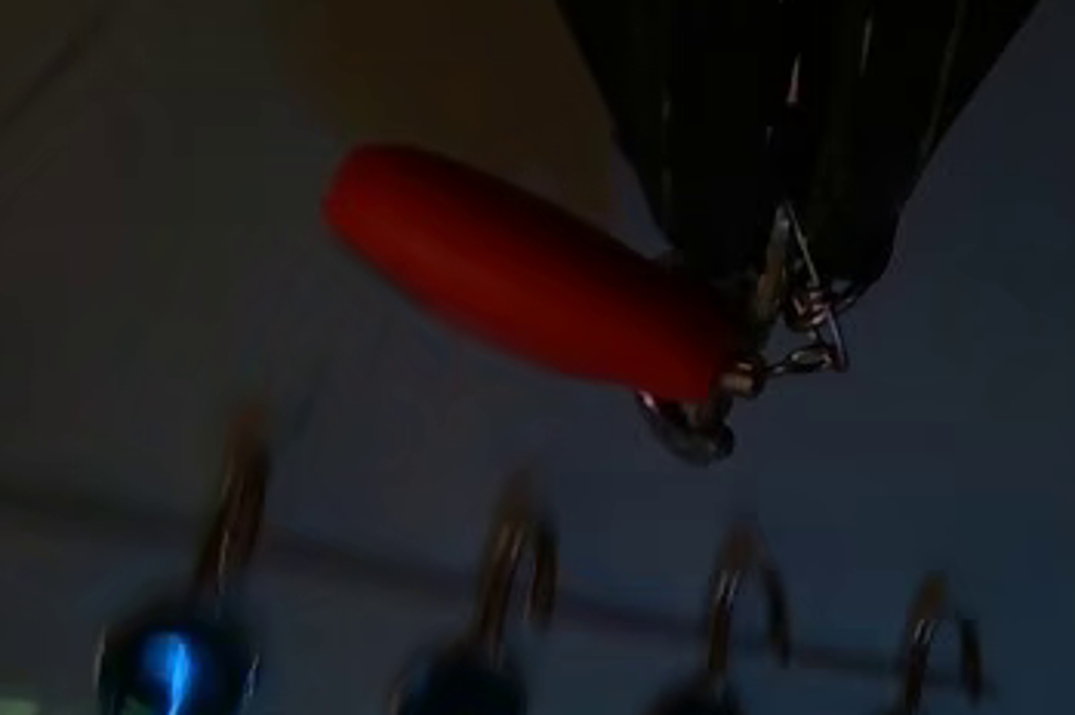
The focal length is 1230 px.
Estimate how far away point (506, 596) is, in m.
0.17
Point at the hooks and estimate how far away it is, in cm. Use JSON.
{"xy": [466, 673], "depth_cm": 16.8}
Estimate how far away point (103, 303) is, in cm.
14.5
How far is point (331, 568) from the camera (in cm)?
16.1
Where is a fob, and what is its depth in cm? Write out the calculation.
Pixel: (522, 272)
Endpoints: (334, 180), (722, 374)
Size in the image = √((722 − 334)² + (374 − 180)²) = 434 px
Actual size ≈ 4.3 cm
Depth = focal length × actual size / size in the image = 1230 × 4.3 / 434 = 12.2 cm
